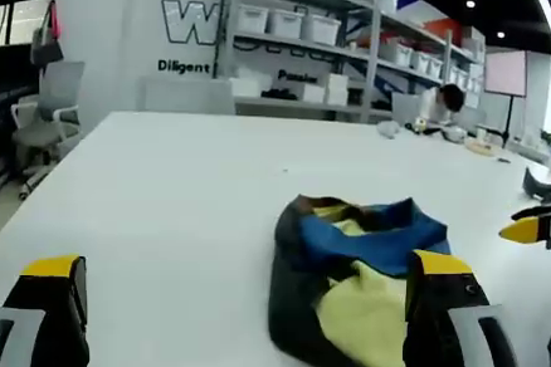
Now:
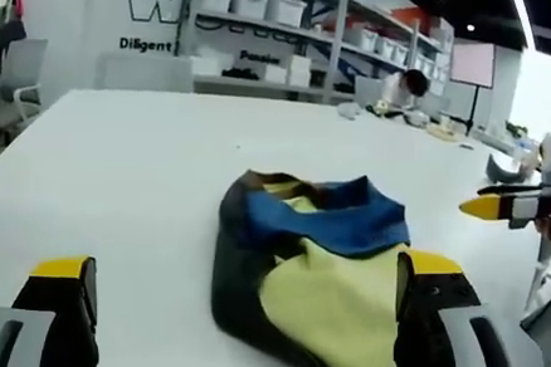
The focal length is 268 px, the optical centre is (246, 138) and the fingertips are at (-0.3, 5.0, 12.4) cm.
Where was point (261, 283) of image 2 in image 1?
[318, 305]
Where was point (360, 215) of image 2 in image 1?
[407, 236]
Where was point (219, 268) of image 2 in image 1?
[276, 290]
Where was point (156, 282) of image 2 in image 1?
[213, 304]
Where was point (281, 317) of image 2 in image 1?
[338, 336]
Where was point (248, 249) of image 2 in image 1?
[303, 272]
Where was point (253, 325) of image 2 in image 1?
[312, 344]
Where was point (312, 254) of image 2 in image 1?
[365, 276]
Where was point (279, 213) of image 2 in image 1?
[331, 236]
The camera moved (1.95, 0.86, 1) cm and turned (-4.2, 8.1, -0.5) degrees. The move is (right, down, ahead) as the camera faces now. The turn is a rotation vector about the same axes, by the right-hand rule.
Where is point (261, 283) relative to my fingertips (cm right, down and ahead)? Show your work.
Match in image 1: (318, 305)
Lens distortion: too large to triangulate
Estimated depth ≈ 18.8 cm
Right of the camera ≈ 1.2 cm
Down from the camera ≈ 11.4 cm
Offset = (right, down, depth) - fingertips = (1.2, 11.4, 18.8) - (-0.3, 5.0, 12.4) = (1.5, 6.4, 6.4) cm
Between the fingers? no
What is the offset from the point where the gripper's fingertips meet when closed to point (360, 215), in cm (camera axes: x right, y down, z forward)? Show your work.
Match in image 1: (407, 236)
Lens distortion: too large to triangulate
Estimated depth ≈ 31.3 cm
Right of the camera ≈ 14.8 cm
Down from the camera ≈ 10.0 cm
Offset = (right, down, depth) - fingertips = (14.8, 10.0, 31.3) - (-0.3, 5.0, 12.4) = (15.1, 5.0, 18.9) cm
Between the fingers? no
